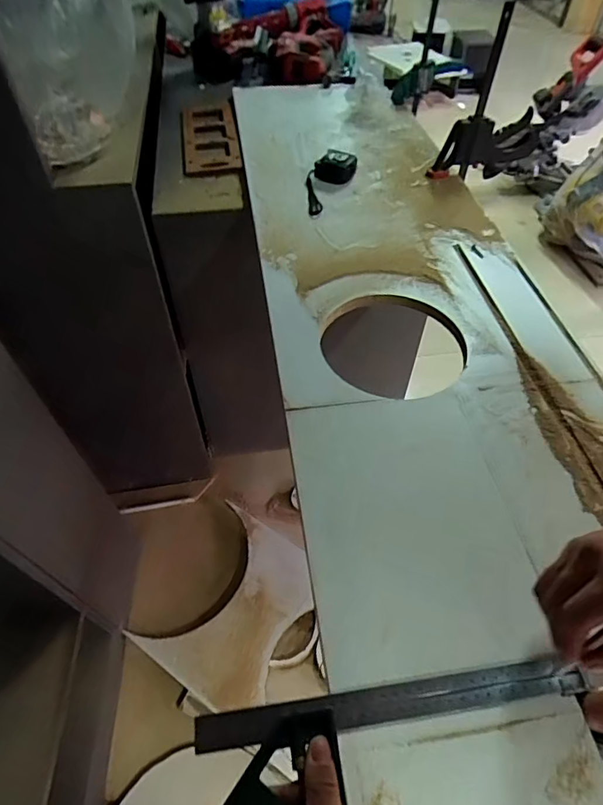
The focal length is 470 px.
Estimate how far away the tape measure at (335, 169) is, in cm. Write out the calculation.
Endpoints: (313, 167), (357, 167)
Physical size ≈ 7.8 cm
Apparent size = 357 - 313 = 44 px
Depth = focal length · physical size / apparent size = 470 · 7.8 / 44 = 83.3 cm
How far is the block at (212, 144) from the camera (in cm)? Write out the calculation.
Endpoints: (211, 105), (211, 175)
Physical size ≈ 14.8 cm
Apparent size = 175 - 105 = 70 px
Depth = focal length · physical size / apparent size = 470 · 14.8 / 70 = 99.4 cm
